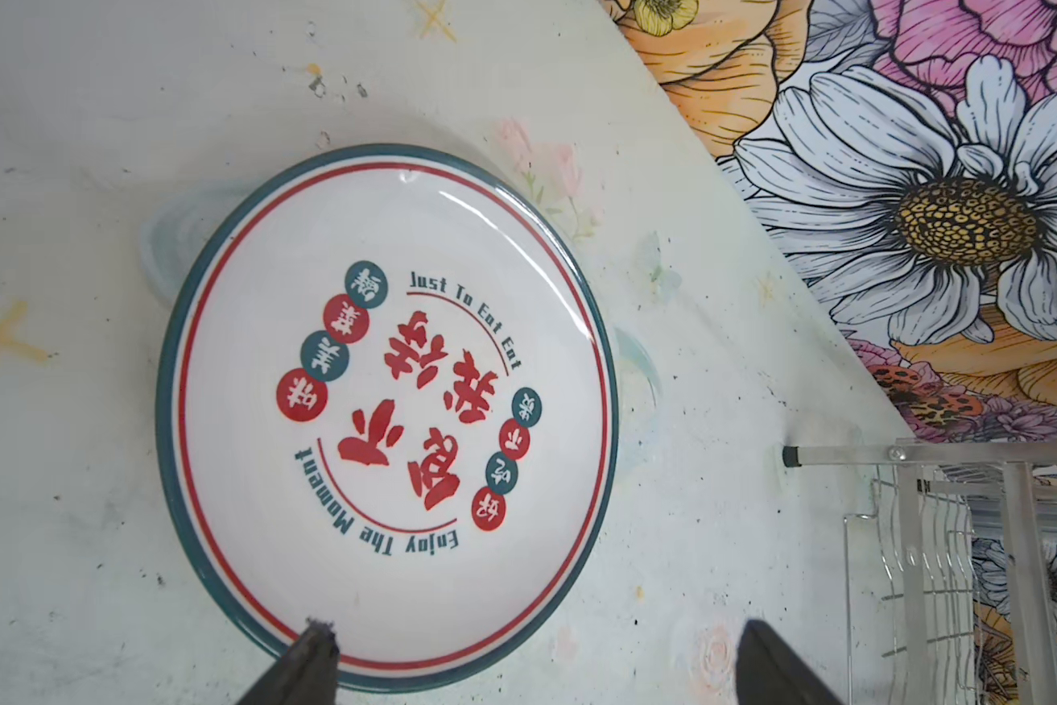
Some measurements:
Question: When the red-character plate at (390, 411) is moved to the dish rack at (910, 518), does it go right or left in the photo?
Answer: right

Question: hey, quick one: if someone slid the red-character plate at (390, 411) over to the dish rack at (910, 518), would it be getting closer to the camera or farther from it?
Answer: farther

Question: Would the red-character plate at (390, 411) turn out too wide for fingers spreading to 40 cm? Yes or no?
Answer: no

